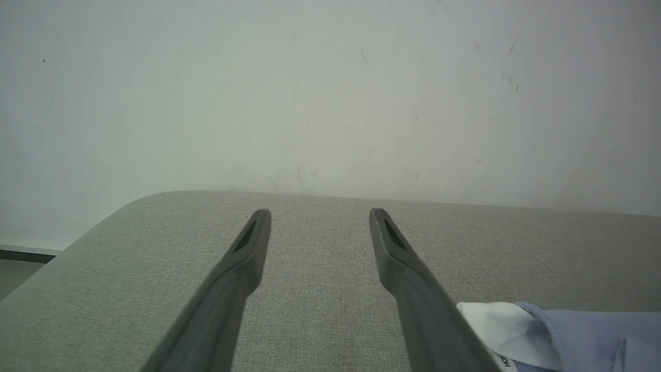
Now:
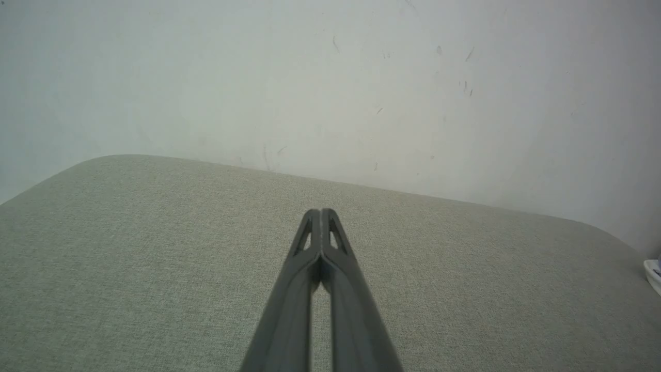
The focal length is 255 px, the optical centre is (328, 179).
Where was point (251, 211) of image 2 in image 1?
[299, 242]
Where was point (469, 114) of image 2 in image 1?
[516, 111]
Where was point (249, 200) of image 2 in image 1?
[295, 229]
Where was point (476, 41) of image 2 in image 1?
[518, 32]
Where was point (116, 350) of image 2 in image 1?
out of view
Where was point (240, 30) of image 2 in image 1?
[268, 55]
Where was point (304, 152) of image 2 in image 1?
[341, 168]
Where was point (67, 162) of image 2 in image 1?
[116, 197]
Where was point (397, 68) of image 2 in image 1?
[432, 72]
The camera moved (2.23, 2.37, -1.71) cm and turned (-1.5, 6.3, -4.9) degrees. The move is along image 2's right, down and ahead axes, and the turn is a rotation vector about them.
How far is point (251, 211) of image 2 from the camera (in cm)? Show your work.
Match in image 1: (299, 242)
Lens distortion: small
With the camera's turn undone = (299, 242) rotated by (1.5, -6.3, 4.9) degrees = (265, 232)
Shift in y = 232 - 211 = 21 px
Pixels from centre = 232 - 179 = 53 px
Depth = (focal length * move down - pixels from centre * move ahead) / shift = (255 * 2.37 - 53 * (-1.71)) / 21 = (604.35 - (-90.63)) / 21 = 694.98 / 21 = 33.1 cm
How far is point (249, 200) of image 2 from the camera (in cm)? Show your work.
Match in image 1: (295, 229)
Lens distortion: small
With the camera's turn undone = (295, 229) rotated by (1.5, -6.3, 4.9) degrees = (262, 219)
Shift in y = 219 - 200 = 19 px
Pixels from centre = 219 - 179 = 40 px
Depth = (focal length * move down - pixels from centre * move ahead) / shift = (255 * 2.37 - 40 * (-1.71)) / 19 = (604.35 - (-68.4)) / 19 = 672.75 / 19 = 35.4 cm
